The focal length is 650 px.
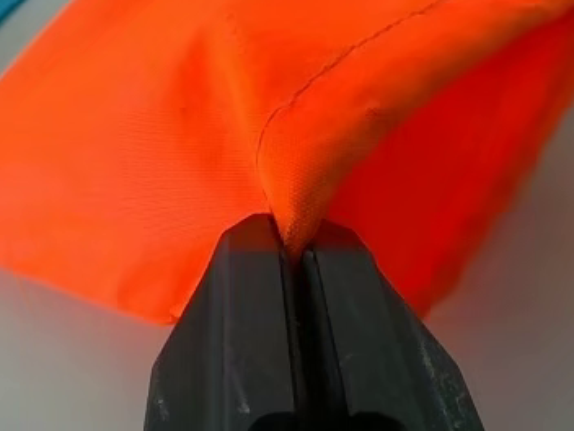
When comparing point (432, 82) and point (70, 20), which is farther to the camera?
point (70, 20)

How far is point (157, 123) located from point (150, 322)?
52mm

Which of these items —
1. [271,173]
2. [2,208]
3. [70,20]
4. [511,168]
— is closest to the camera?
[271,173]

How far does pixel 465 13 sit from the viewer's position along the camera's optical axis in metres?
0.130

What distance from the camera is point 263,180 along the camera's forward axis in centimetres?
9.5

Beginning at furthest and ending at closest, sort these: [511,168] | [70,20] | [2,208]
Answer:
[70,20] > [2,208] > [511,168]

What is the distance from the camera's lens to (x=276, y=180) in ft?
0.299

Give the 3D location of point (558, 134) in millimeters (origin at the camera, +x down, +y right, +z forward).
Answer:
(-17, 56, 139)

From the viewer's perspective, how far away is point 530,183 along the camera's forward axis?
135mm

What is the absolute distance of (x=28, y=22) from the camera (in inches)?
13.37

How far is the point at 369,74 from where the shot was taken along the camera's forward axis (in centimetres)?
11.1

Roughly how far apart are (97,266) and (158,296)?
2.6cm

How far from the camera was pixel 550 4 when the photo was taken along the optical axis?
0.445ft

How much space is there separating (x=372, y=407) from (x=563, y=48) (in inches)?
4.29

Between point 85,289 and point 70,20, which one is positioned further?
point 70,20

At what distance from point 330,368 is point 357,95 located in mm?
52

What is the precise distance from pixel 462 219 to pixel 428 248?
10mm

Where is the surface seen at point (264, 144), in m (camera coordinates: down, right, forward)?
(-0.011, -0.004, 0.099)

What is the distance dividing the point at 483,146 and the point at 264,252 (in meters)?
0.071

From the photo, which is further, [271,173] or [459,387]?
[271,173]

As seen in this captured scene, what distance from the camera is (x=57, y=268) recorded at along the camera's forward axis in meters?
0.175

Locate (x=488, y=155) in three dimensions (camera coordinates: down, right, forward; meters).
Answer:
(-0.012, 0.040, 0.134)

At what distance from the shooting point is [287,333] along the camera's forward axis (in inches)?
2.73
